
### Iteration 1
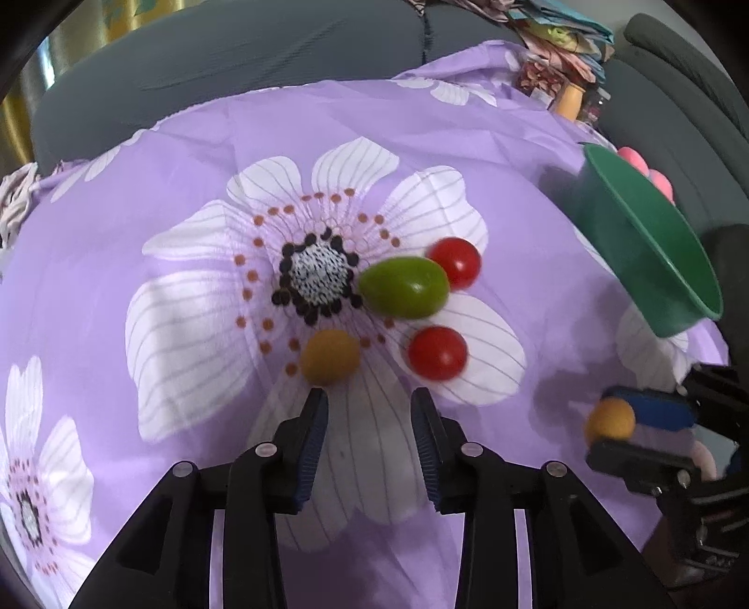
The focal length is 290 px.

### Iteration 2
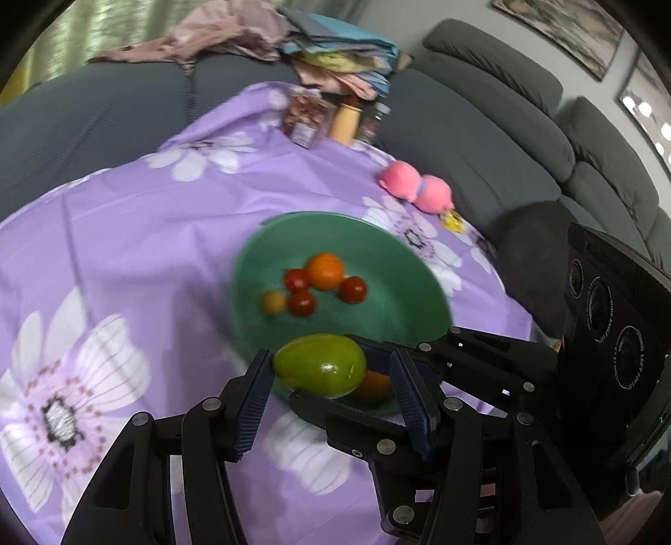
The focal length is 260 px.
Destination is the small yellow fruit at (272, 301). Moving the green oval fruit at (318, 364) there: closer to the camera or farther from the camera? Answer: Farther.
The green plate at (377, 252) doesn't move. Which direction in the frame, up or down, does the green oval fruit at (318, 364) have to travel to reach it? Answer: Up.
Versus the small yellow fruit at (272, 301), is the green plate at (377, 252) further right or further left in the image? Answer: Right.
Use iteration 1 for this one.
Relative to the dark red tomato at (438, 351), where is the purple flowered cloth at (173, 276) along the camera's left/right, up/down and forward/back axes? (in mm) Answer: 135 mm to the left, 38 mm up and 6 mm back.
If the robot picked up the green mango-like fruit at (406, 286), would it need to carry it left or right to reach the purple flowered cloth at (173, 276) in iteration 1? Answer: Left.
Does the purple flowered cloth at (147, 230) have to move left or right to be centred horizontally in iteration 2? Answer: Right.
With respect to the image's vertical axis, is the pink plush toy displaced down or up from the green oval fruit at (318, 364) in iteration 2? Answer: Up.
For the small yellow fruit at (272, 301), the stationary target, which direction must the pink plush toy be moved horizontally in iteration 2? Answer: Left.
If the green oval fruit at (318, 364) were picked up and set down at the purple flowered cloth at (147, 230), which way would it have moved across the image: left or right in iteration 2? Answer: Left.
